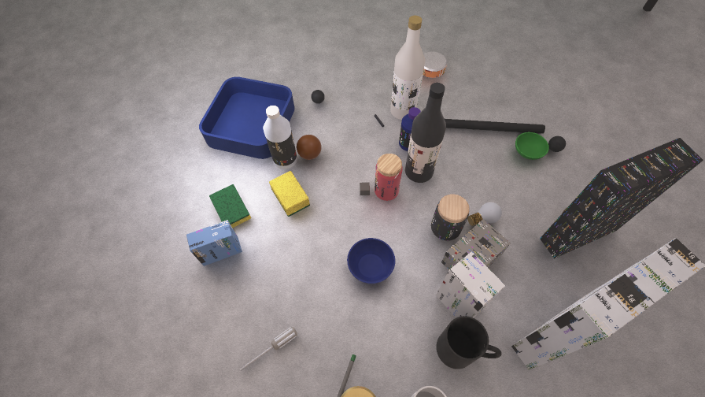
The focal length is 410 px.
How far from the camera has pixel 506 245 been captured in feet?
3.023

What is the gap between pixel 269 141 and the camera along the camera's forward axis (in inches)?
40.11

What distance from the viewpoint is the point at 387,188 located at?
3.288 feet

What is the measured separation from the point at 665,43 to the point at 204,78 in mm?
1471

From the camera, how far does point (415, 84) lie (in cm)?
108.0

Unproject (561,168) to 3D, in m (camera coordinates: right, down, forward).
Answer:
(0.555, -0.080, 1.101)

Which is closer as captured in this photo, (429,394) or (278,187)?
(429,394)

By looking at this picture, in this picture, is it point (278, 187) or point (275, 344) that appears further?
point (278, 187)

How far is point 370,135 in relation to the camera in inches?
45.93

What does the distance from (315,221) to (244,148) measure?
0.285 meters

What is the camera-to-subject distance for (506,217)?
1.031m

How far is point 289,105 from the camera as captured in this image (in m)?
1.169

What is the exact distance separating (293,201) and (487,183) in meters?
0.501

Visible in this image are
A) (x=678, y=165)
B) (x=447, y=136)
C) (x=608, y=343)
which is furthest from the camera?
(x=447, y=136)

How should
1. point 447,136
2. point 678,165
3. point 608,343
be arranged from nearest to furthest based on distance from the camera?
point 678,165 < point 608,343 < point 447,136

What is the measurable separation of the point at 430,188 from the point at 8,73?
1361 millimetres

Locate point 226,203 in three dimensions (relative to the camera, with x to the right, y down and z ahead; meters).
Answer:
(-0.315, 0.013, 1.034)

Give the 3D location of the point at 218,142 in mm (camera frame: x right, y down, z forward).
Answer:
(-361, -149, 1118)

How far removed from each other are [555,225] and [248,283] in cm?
70.6

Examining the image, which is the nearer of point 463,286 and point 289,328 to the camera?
point 463,286

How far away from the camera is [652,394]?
0.828 meters

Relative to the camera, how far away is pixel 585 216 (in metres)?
0.824

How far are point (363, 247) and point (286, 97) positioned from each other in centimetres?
52.3
